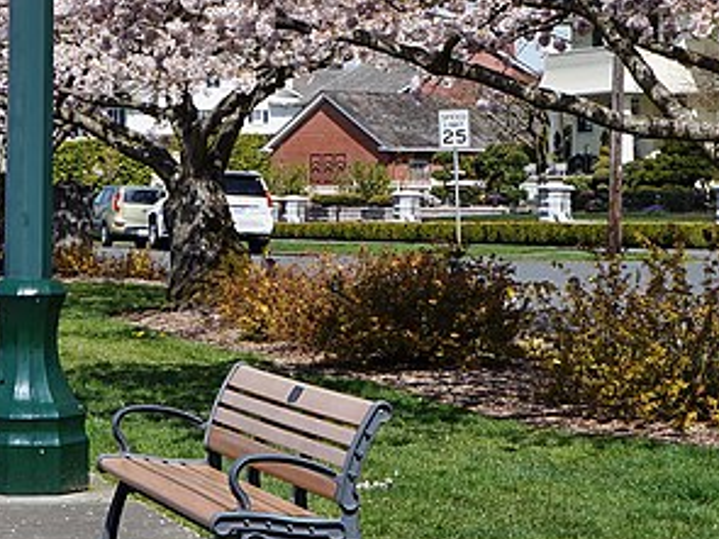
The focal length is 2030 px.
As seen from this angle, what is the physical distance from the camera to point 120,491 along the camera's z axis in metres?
8.17

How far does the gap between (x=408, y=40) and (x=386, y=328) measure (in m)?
4.90

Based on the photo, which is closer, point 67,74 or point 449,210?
point 67,74

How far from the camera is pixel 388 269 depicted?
17925 millimetres

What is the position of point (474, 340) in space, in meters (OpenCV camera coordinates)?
(0.96, 0.59, 17.28)

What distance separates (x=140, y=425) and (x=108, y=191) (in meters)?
40.7

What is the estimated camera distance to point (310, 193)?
7131cm

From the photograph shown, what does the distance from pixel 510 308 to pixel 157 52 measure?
434 centimetres

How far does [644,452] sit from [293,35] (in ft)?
15.3

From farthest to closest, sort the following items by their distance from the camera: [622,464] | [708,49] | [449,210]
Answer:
[449,210], [708,49], [622,464]

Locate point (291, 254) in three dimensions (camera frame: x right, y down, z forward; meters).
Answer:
(-1.43, -0.31, 42.50)

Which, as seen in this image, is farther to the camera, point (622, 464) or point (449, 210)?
point (449, 210)

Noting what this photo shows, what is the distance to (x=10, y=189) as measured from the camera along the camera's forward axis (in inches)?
385

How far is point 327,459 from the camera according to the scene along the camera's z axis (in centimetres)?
725

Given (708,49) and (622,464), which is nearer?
(622,464)

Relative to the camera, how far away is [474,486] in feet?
34.4

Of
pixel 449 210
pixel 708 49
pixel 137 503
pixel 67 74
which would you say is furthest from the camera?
pixel 449 210

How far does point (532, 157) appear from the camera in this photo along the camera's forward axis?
68604mm

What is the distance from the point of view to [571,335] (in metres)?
14.2

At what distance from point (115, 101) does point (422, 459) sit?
12668 mm

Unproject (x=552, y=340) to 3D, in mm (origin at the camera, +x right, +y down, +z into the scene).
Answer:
(1406, 513, 15111)

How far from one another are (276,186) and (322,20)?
5801cm

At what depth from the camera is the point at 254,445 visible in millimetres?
7908
